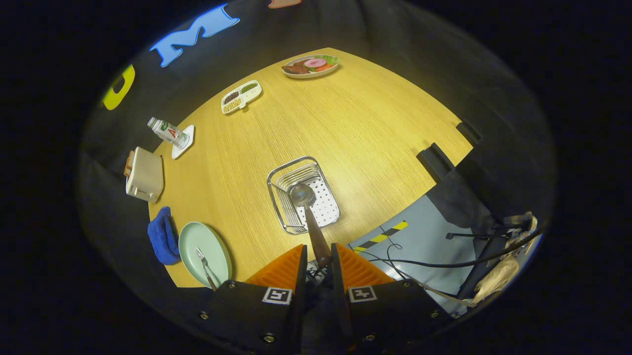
<question>Estimate the camera's range to the point at (203, 195).
A. 195 mm
B. 111 mm
C. 604 mm
D. 343 mm</question>
<answer>D. 343 mm</answer>
<question>depth of the point at (375, 198)
A. 275 mm
B. 173 mm
C. 694 mm
D. 437 mm</question>
<answer>A. 275 mm</answer>
<question>Could you work out the distance between the point at (242, 247) and the point at (229, 268)?
A. 152 mm
B. 335 mm
C. 69 mm</question>
<answer>C. 69 mm</answer>
<question>Is it the point at (284, 278) or the point at (242, 247) that's farther from the camera?
A. the point at (242, 247)
B. the point at (284, 278)</question>
<answer>A. the point at (242, 247)</answer>
<question>From the camera's point of view, which is nearer: the point at (426, 135) or the point at (229, 268)?
A. the point at (426, 135)
B. the point at (229, 268)</question>
<answer>B. the point at (229, 268)</answer>
<question>If you measured straight from the point at (342, 91) to the point at (426, 135) with a ruler, what would you get?
A. 452 mm
B. 263 mm
C. 1333 mm
D. 776 mm</question>
<answer>B. 263 mm</answer>
